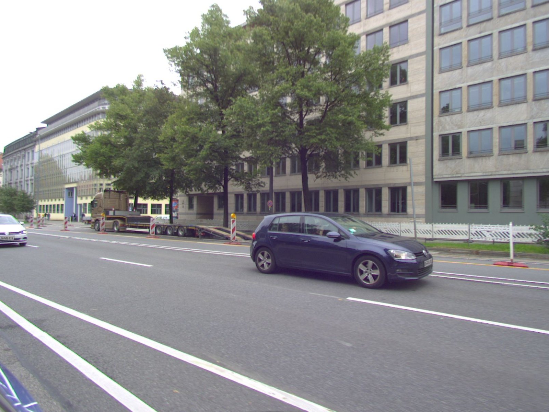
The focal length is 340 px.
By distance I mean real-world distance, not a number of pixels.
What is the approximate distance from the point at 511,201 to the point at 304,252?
20.3 meters

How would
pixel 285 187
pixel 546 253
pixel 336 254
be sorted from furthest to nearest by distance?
1. pixel 285 187
2. pixel 546 253
3. pixel 336 254

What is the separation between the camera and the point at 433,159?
2469 cm

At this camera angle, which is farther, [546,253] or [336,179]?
[336,179]

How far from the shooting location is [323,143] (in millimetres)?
20237

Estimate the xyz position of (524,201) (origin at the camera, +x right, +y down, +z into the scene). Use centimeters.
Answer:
(1543, -30, 2118)

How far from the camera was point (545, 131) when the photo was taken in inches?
930

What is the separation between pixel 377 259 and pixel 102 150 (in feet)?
100

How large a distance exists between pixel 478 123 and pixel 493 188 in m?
4.22

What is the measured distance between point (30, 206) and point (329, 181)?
57.2m

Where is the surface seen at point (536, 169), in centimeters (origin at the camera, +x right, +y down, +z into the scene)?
(1563, -210, 2041)

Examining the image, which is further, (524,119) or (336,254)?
(524,119)

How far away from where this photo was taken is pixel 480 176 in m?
22.3

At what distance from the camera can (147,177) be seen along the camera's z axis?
30.1 meters

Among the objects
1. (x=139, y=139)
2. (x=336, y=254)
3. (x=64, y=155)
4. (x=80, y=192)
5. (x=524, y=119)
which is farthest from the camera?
(x=64, y=155)

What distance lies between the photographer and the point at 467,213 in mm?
23063

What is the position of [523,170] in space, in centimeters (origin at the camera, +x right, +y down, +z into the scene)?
(1515, -211, 2083)

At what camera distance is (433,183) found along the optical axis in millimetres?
24497

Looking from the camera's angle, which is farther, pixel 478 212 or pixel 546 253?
pixel 478 212

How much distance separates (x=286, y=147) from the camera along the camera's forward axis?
22416 mm

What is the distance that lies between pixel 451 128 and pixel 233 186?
22.3m

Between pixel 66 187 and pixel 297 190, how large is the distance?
2406 inches

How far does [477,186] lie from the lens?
27398 millimetres
